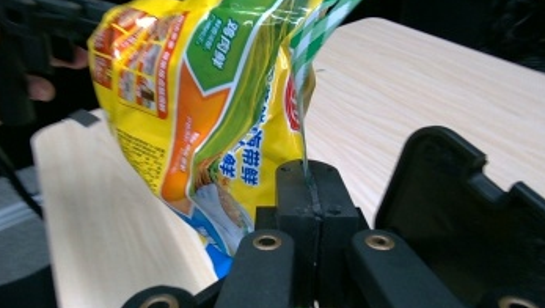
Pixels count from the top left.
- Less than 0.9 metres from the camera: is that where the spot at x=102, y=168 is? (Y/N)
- Y.
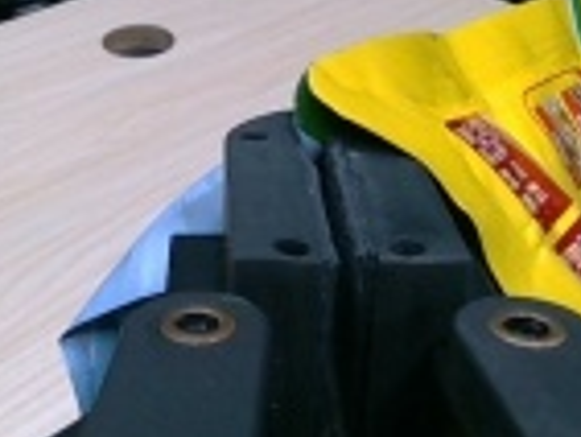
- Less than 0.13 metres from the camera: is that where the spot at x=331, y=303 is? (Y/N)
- Y.
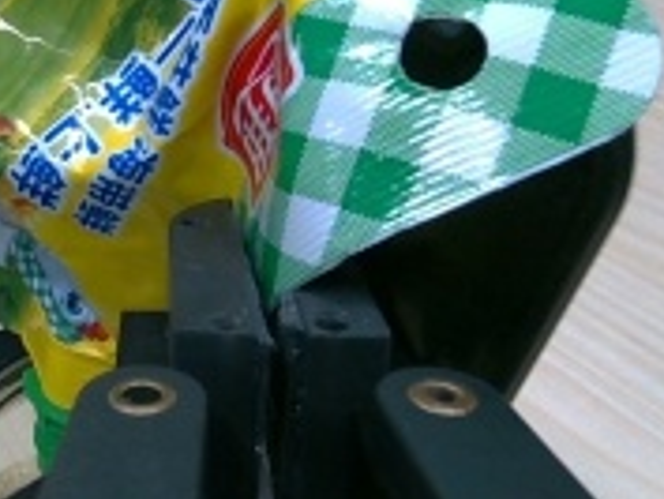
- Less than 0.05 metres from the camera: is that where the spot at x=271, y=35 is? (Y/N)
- N.
